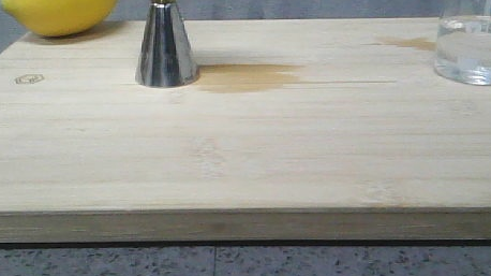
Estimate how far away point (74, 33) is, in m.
0.395
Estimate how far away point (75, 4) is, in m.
0.384
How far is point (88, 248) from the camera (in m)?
0.209
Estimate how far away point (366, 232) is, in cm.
20.6
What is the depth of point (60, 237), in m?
0.207
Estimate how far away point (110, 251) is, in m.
0.209
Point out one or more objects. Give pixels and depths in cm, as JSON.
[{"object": "glass measuring beaker", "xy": [477, 38], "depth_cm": 30.0}]
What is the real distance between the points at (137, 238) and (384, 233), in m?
0.096
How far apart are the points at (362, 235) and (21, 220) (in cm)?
13.3
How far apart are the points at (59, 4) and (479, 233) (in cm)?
30.6
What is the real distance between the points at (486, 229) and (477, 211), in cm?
0.8
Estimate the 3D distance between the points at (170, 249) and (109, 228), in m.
0.026
